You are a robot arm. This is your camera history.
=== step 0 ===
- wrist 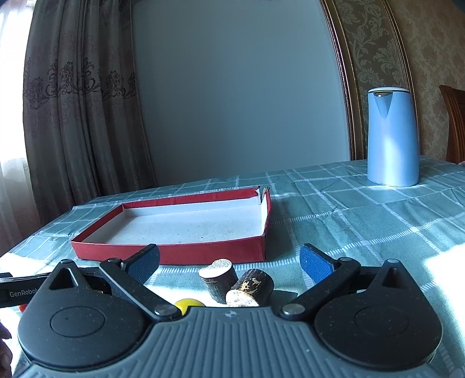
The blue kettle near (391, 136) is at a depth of 37.4 cm.
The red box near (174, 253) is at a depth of 25.4 cm.
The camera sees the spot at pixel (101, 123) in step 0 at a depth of 97.3 cm.
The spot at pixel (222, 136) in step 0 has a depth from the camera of 121.3 cm.
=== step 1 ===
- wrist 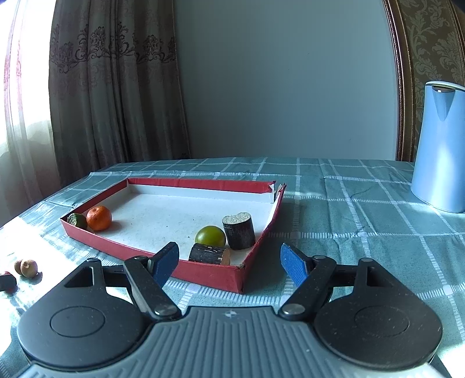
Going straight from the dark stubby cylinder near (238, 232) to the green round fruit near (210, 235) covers 3.3 cm.
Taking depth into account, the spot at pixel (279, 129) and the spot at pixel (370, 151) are 48.2 cm apart.
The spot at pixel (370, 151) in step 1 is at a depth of 85.6 cm.
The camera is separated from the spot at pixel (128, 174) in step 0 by 122.8 cm.
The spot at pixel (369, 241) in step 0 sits 23.1 cm from the camera.
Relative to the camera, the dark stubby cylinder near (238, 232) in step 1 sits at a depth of 23.8 cm.
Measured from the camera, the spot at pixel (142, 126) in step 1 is 104.2 cm away.
